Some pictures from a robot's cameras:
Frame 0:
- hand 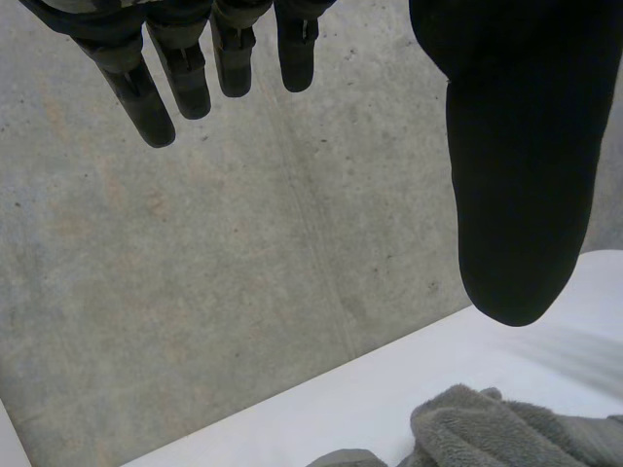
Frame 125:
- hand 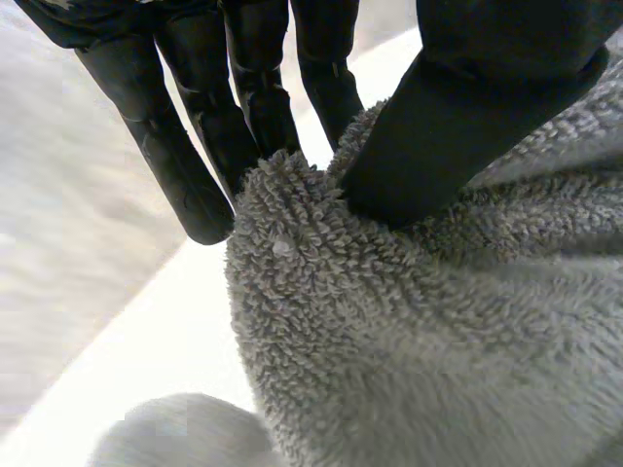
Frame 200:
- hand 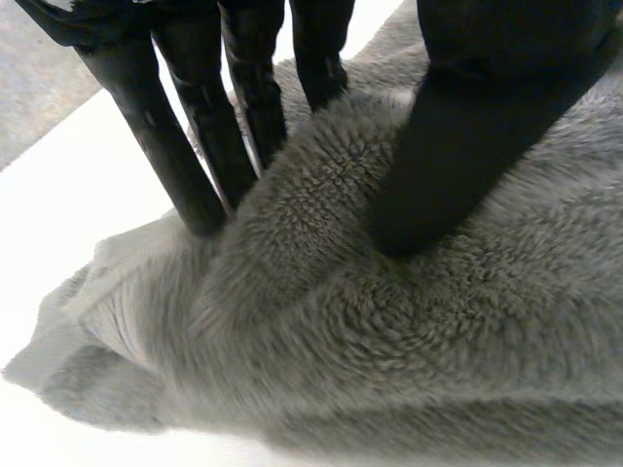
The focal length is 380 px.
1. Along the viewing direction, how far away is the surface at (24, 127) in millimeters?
527 mm
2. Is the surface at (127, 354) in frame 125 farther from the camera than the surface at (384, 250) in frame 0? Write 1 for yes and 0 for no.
0
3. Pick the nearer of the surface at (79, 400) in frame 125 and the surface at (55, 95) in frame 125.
The surface at (79, 400) in frame 125
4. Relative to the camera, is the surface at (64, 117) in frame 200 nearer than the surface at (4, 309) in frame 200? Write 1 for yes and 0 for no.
0
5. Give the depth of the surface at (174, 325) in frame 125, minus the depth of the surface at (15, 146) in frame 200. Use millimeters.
-110 mm
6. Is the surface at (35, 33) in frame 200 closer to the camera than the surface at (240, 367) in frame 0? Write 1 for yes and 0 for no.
1
